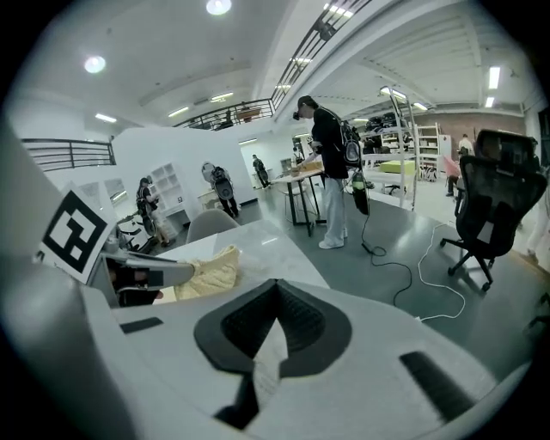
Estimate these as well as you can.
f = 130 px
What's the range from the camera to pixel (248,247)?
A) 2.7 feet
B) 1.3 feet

B)

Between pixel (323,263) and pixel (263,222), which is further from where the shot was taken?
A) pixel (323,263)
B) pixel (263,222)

A)

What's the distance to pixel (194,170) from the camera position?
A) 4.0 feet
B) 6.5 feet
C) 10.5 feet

C)

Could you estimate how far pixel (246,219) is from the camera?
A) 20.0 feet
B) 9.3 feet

B)

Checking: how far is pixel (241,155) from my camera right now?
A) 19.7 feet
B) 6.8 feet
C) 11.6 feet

C)

